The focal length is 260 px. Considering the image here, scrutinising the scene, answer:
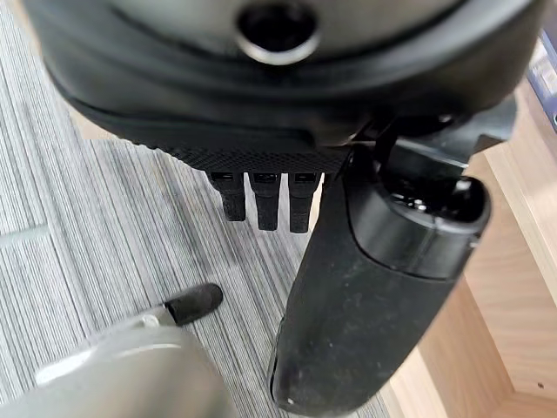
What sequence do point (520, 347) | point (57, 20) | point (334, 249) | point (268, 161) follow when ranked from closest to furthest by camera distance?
point (57, 20) → point (334, 249) → point (268, 161) → point (520, 347)

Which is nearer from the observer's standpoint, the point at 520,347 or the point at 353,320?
the point at 353,320

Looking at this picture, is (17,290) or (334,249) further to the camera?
(17,290)

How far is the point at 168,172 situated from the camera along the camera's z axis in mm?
583

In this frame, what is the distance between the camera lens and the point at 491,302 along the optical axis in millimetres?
629

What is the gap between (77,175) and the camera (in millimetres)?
530

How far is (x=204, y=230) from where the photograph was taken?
1.912ft

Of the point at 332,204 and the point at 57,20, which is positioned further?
the point at 332,204

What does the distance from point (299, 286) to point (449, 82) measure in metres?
0.057

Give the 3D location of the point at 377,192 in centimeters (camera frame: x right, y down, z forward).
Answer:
(1.8, -0.6, 5.4)

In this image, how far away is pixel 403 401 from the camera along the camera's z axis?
21.83 inches

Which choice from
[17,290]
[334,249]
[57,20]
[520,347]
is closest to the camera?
[57,20]

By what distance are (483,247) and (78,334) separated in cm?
83.2

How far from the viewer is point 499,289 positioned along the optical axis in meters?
0.605

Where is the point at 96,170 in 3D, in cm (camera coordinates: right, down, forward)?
(-39.2, -10.1, 54.2)

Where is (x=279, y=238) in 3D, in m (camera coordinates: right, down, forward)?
(-0.027, 0.043, 0.637)

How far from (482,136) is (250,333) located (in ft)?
1.940

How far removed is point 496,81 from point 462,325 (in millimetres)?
741

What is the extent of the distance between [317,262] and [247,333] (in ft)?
1.833

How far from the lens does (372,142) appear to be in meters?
0.061

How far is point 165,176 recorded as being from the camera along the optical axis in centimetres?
58.0

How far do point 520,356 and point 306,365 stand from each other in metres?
0.788

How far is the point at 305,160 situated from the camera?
8.2cm
